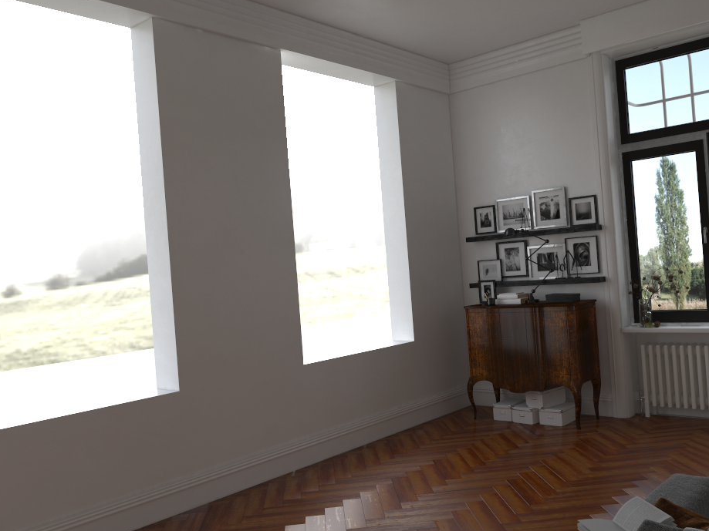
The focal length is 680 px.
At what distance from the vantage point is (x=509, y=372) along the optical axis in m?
6.86

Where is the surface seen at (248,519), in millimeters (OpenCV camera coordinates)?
(-733, 1767, 4746)

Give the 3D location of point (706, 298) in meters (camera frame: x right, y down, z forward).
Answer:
(3.37, 0.32, 6.50)

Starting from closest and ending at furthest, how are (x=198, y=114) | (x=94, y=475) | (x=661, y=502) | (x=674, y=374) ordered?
(x=661, y=502) → (x=94, y=475) → (x=198, y=114) → (x=674, y=374)

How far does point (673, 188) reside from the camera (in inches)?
263

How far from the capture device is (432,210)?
7.64 metres

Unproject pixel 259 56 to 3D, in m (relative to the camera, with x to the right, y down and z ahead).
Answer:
(-0.81, -1.78, 5.85)

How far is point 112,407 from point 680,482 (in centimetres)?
351

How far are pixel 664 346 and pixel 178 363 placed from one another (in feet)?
15.1

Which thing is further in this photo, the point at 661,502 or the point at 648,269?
the point at 648,269

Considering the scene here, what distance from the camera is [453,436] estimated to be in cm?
659

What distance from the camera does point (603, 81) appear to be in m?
6.82

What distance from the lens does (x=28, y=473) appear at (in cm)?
423

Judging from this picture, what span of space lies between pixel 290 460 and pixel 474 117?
14.2ft

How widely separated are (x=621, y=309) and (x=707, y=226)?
112 cm

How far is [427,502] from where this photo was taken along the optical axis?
190 inches

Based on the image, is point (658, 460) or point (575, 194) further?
point (575, 194)

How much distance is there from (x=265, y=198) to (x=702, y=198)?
163 inches

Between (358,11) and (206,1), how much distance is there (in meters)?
1.44

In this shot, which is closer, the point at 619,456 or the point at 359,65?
the point at 619,456

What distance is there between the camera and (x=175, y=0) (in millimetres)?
5196

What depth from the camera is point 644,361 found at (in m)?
6.77

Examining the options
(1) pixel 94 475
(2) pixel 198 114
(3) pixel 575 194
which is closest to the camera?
(1) pixel 94 475
